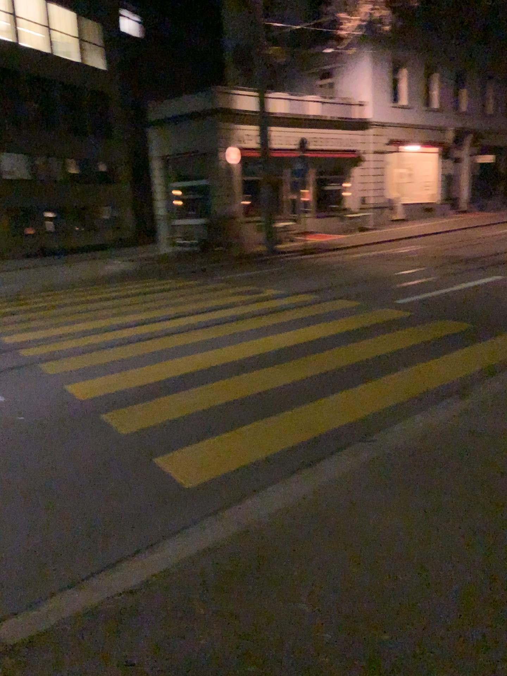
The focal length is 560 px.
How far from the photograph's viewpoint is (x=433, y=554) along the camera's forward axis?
269 centimetres

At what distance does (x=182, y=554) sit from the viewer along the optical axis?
2904mm

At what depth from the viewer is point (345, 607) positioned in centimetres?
235

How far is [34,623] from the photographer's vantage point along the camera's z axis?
2414mm

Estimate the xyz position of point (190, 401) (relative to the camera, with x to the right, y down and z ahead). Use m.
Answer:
(-0.55, 0.63, 4.97)

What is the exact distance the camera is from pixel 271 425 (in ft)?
14.9

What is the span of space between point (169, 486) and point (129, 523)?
0.46m

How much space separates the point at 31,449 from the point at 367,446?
251cm

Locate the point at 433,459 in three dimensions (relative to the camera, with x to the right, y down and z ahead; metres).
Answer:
(1.20, 0.86, 3.74)

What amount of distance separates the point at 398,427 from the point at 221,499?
1610mm

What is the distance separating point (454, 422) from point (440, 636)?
2385 millimetres

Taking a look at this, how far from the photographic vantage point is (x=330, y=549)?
2.80 meters

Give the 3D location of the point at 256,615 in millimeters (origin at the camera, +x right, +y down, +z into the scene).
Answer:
(16, 1182, 2334)

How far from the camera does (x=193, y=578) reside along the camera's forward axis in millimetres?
2664

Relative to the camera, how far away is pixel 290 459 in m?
3.98

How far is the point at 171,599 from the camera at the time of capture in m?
2.50

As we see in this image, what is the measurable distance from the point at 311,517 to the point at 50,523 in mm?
1539
